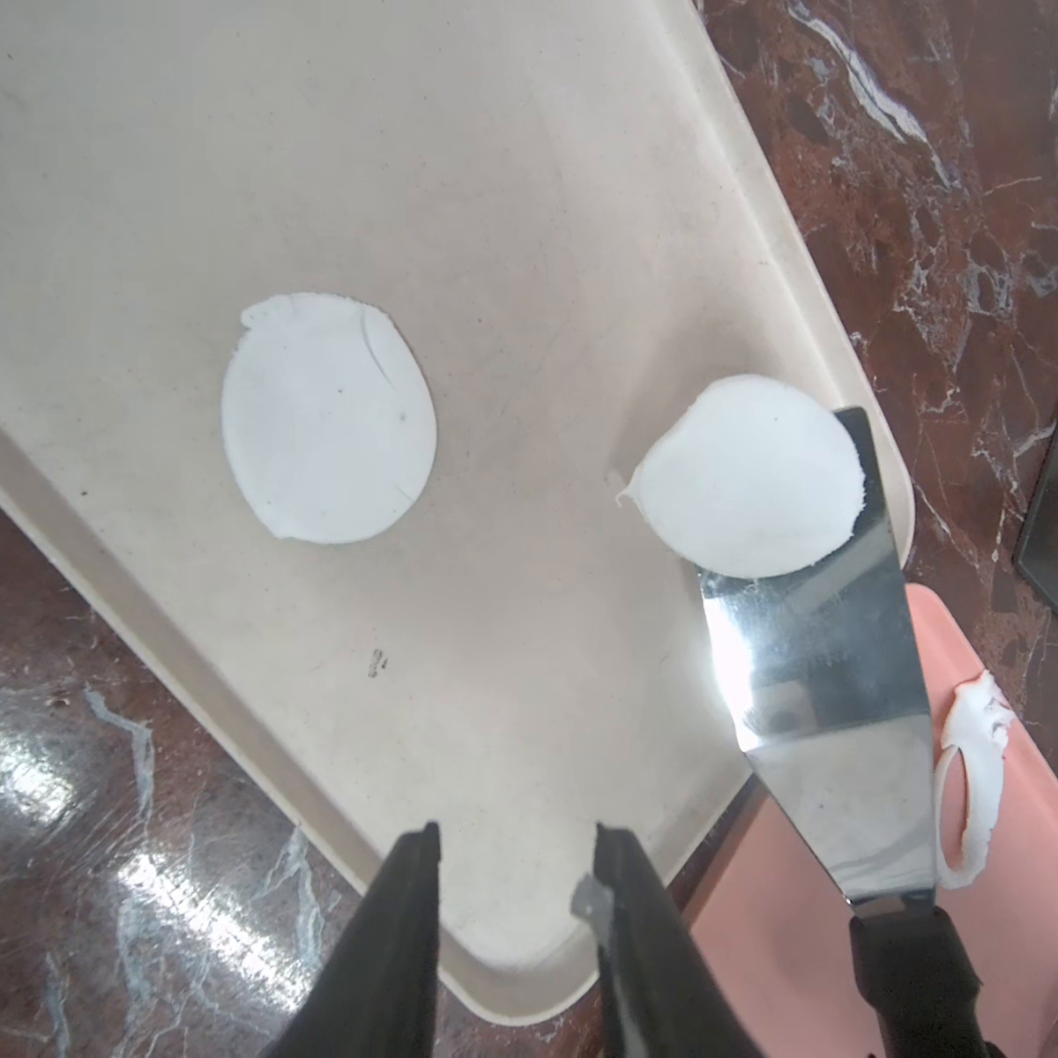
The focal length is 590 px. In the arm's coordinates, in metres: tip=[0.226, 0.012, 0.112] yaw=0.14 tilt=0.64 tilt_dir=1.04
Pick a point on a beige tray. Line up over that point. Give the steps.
Beige tray: at (497, 183)
Where the gripper would land: (380, 707)
Gap right in the image ~ 0.039 m
Gap up in the image ~ 0.159 m
Image right, in the arm's axes = (cos(yaw), sin(yaw)) = (cos(0.14), sin(0.14)) = (0.990, 0.140)
Image up, in the arm's axes = (-sin(yaw), cos(yaw)) = (-0.140, 0.990)
Move = gap right * image right + gap up * image up = 0.039 * (0.990, 0.140) + 0.159 * (-0.140, 0.990) = (0.016, 0.163) m
Target = tip + move = (0.226, 0.012) + (0.016, 0.163) = (0.242, 0.175) m
Distance to move = sqrt(0.016**2 + 0.163**2) = 0.164 m
Lined up before moving (within 0.02 m)? 0.164 >= 0.02, so no
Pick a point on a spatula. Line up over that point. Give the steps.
Spatula: at (815, 695)
Where the gripper would land: (380, 707)
Gap right in the image ~ 0.127 m
Gap up in the image ~ 0.001 m
Image right, in the arm's axes = (cos(yaw), sin(yaw)) = (cos(0.14), sin(0.14)) = (0.990, 0.140)
Image up, in the arm's axes = (-sin(yaw), cos(yaw)) = (-0.140, 0.990)
Move = gap right * image right + gap up * image up = 0.127 * (0.990, 0.140) + 0.001 * (-0.140, 0.990) = (0.126, 0.019) m
Target = tip + move = (0.226, 0.012) + (0.126, 0.019) = (0.352, 0.031) m
Distance to move = sqrt(0.126**2 + 0.019**2) = 0.127 m
Lined up before moving (within 0.02 m)? 0.127 >= 0.02, so no
